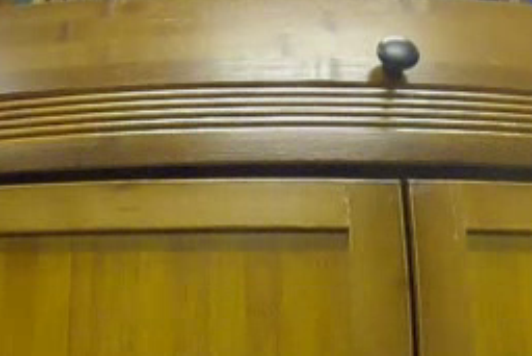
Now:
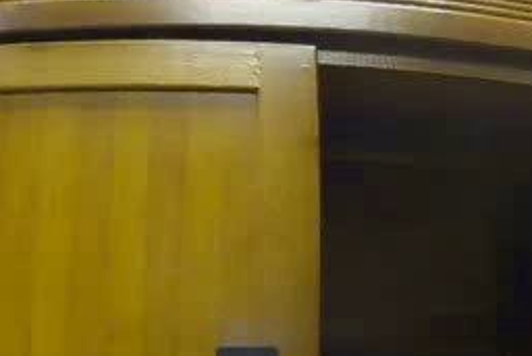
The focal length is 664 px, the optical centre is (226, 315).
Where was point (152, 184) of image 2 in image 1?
[251, 327]
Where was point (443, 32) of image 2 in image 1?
[521, 158]
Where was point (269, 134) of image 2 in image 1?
[361, 275]
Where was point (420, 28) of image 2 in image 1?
[499, 155]
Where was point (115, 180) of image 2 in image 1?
[213, 324]
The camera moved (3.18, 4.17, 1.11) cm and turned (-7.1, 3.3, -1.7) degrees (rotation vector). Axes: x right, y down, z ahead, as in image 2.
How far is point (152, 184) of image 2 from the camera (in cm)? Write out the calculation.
Same point in image 1: (251, 327)
Lens distortion: too large to triangulate
Depth by eye ≈ 33.9 cm
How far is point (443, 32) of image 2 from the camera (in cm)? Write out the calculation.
Same point in image 1: (521, 158)
Lens distortion: too large to triangulate
Depth by eye ≈ 34.3 cm
